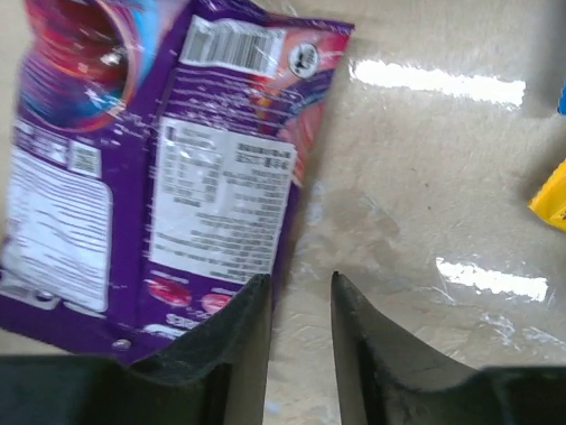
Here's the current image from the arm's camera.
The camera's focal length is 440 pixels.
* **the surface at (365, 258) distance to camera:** 19 centimetres
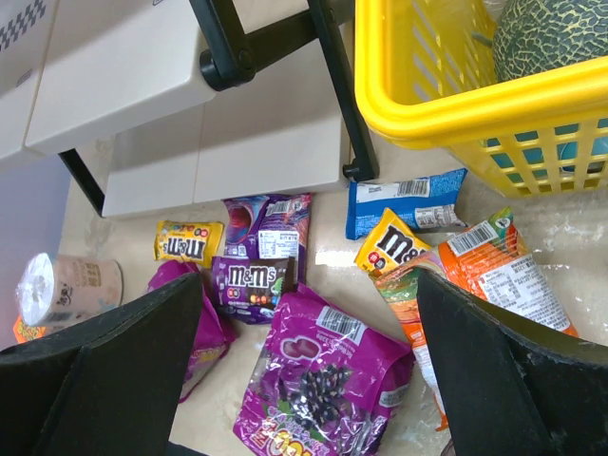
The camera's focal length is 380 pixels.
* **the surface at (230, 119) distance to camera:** 51 centimetres
